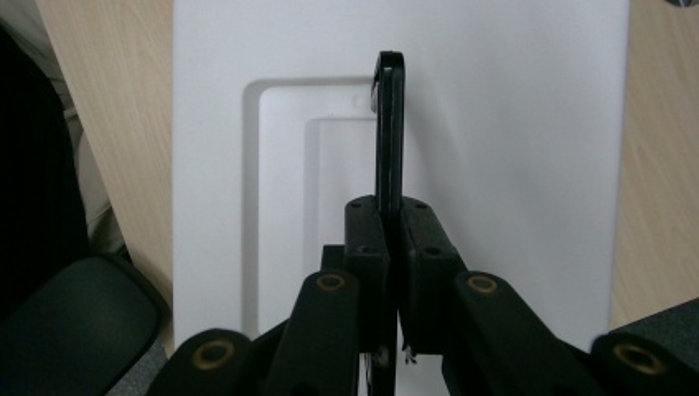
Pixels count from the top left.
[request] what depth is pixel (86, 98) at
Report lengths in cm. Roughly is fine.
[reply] About 30 centimeters
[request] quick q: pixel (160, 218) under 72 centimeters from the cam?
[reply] Yep
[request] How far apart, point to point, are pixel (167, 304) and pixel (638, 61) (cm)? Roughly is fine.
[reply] About 44 centimeters
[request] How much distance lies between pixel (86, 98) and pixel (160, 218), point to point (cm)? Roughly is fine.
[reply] About 12 centimeters
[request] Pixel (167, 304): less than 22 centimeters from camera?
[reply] Nope
